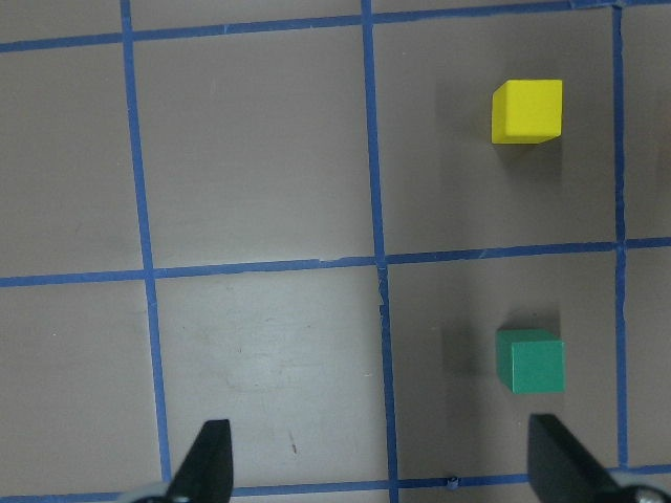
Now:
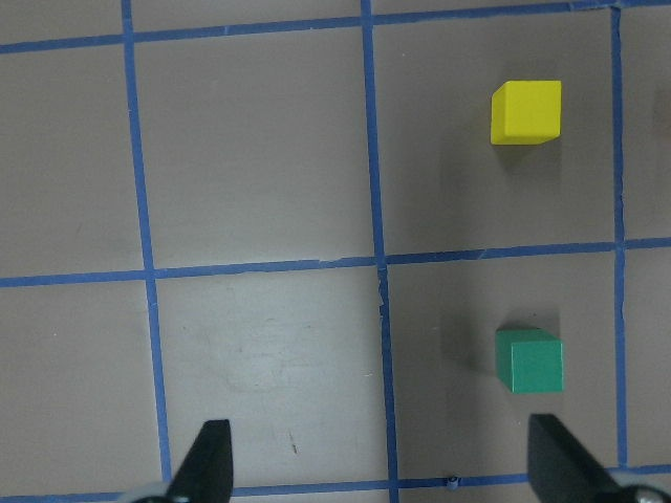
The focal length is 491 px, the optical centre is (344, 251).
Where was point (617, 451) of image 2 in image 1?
[617, 451]
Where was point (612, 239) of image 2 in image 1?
[613, 239]
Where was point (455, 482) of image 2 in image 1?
[455, 482]
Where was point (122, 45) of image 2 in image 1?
[121, 44]
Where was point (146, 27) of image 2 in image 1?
[145, 26]
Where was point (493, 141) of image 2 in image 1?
[494, 141]
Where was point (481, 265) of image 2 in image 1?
[482, 265]
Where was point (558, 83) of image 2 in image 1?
[559, 82]
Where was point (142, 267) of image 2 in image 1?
[141, 267]
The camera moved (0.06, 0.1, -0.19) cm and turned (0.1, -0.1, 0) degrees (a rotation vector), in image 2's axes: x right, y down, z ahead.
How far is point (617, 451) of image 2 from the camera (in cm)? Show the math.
Match in image 1: (617, 451)
Lens distortion: small
Corrected for the turn = (617, 451) rotated by (-0.1, 0.1, 0) degrees = (618, 452)
Disparity in x = 618 - 617 = 1 px, too small to triangulate
Depth by eye ≈ 51.8 cm
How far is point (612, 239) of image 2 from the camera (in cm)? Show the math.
Match in image 1: (613, 239)
Lens distortion: small
Corrected for the turn = (613, 239) rotated by (-0.1, 0.1, 0) degrees = (614, 240)
Disparity in x = 614 - 612 = 2 px, too small to triangulate
Depth by eye ≈ 49.3 cm
